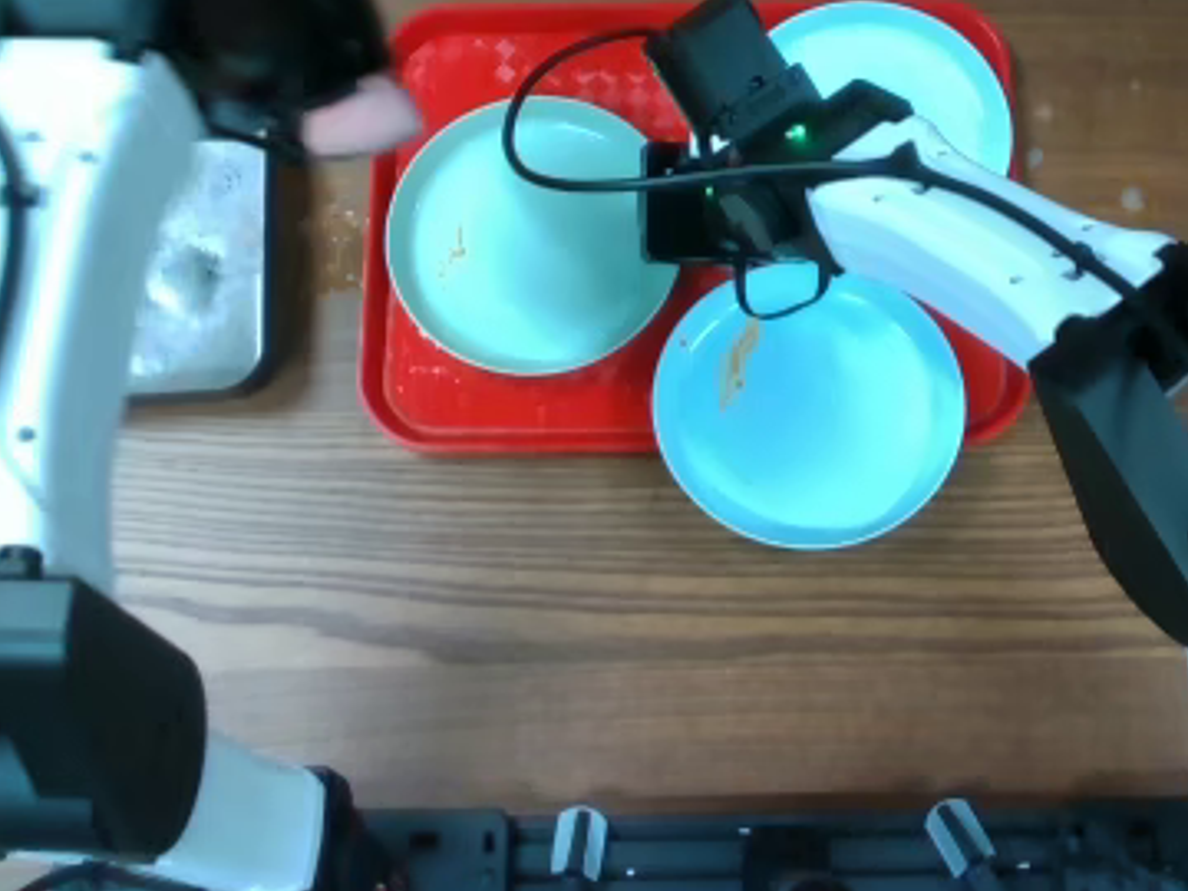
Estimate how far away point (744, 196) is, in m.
0.686
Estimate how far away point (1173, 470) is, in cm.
50.0
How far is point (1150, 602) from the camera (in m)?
0.547
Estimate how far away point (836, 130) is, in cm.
67.2
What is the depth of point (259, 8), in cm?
61.1
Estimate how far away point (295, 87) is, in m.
0.677
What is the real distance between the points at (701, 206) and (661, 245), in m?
0.033
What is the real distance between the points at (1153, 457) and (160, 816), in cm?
33.4
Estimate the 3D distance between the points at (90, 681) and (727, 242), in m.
0.468
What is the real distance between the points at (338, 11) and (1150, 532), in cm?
41.7
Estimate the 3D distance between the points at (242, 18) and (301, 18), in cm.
9.9
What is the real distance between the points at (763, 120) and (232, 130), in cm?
24.8
